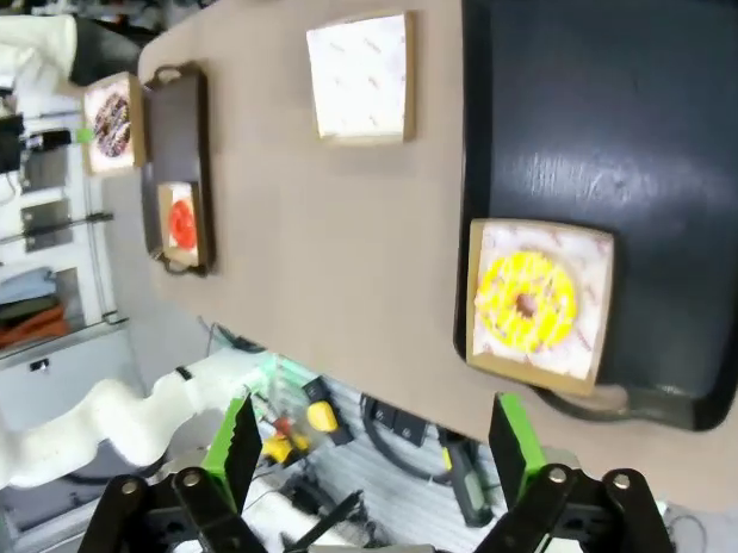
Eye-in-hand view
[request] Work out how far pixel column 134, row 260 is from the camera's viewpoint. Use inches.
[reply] Around 126.0 inches.
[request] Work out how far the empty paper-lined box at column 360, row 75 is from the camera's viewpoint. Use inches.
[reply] Around 18.1 inches.
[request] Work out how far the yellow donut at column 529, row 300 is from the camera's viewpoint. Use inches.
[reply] Around 14.2 inches.
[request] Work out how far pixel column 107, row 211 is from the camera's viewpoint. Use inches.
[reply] Around 135.4 inches.
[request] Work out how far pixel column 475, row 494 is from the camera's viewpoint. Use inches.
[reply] Around 24.9 inches.
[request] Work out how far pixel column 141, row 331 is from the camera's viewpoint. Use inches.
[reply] Around 135.4 inches.
